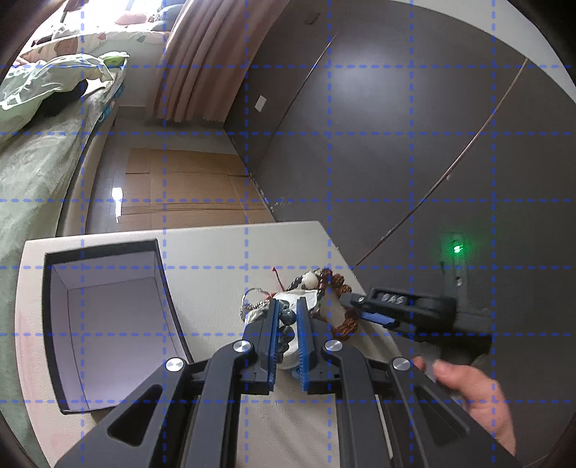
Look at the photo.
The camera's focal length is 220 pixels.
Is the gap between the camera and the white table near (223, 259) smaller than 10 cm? No
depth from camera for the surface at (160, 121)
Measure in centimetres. 117.9
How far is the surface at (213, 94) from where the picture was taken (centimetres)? 117.5
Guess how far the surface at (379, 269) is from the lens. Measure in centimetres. 66.8
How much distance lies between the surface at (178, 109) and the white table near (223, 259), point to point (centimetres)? 140.3
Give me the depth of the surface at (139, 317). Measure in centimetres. 15.8
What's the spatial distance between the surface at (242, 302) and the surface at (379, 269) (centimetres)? 56.2
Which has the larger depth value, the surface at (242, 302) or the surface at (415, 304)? surface at (242, 302)
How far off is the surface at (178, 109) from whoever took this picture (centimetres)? 110.3
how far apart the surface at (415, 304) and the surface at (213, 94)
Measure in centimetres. 160.1
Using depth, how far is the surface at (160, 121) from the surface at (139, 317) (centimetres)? 158.3
